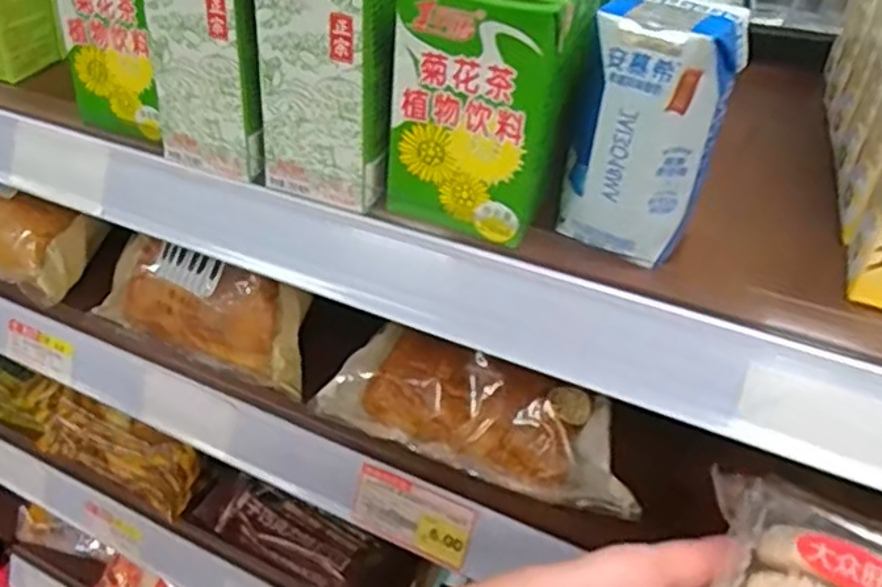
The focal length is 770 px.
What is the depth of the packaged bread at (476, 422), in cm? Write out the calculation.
Edge pixels: (313, 396), (641, 513)
True span ≈ 19.1 cm
Span in pixels = sqrt((641 - 313)^2 + (513 - 396)^2) = 348 px
Depth = focal length * true span / span in pixels = 770 * 19.1 / 348 = 42.3 cm
